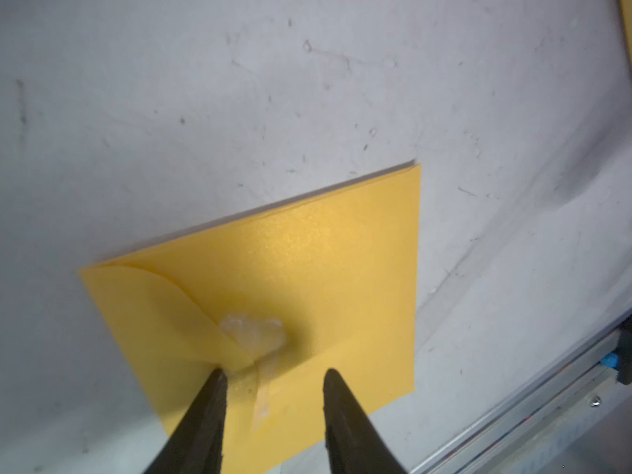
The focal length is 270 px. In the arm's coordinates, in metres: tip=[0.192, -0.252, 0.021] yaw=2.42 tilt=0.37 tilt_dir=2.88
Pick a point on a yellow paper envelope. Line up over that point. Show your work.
Yellow paper envelope: pixel (314, 286)
Where the gripper would land: (271, 367)
Error right in the image ≈ 0.017 m
Error up in the image ≈ 0.029 m
Image right, in the arm's axes = (cos(yaw), sin(yaw)) = (cos(2.42), sin(2.42)) = (-0.751, 0.661)
Image up, in the arm's axes = (-sin(yaw), cos(yaw)) = (-0.661, -0.751)
Move = error right × image right + error up × image up = 0.017 × (-0.751, 0.661) + 0.029 × (-0.661, -0.751) = (-0.032, -0.011) m
Target = tip + move = (0.192, -0.252) + (-0.032, -0.011) = (0.160, -0.263) m
Length of the move = √((-0.032)² + (-0.011)²) = 0.034 m
Lined up before the move (within 0.02 m)? 0.034 ≥ 0.02, so no
